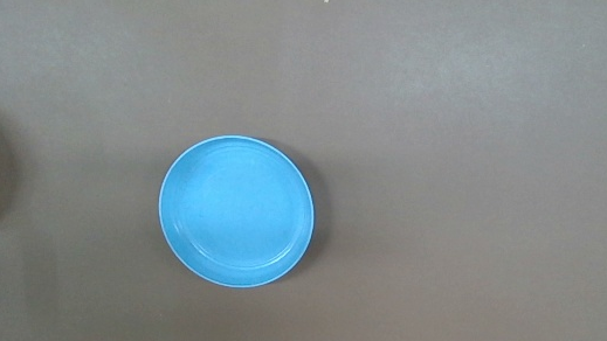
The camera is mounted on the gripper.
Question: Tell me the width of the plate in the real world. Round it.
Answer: About 20 centimetres.

